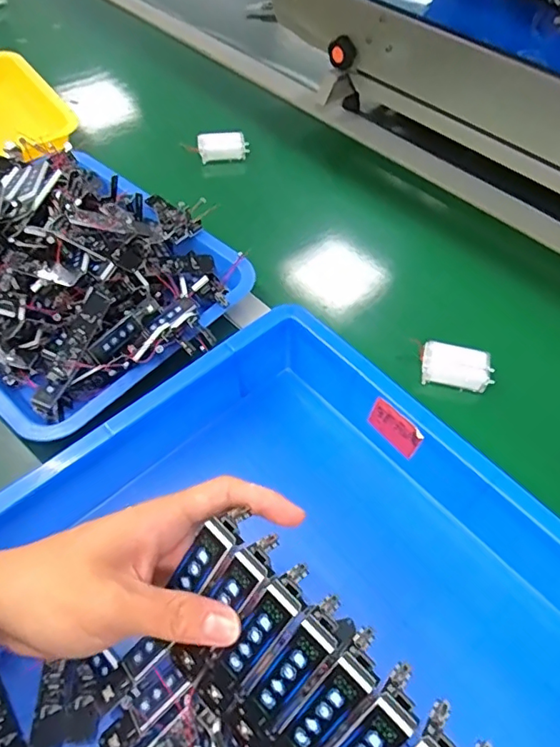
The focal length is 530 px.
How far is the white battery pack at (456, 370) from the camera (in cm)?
48.6
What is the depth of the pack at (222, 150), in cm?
68.6
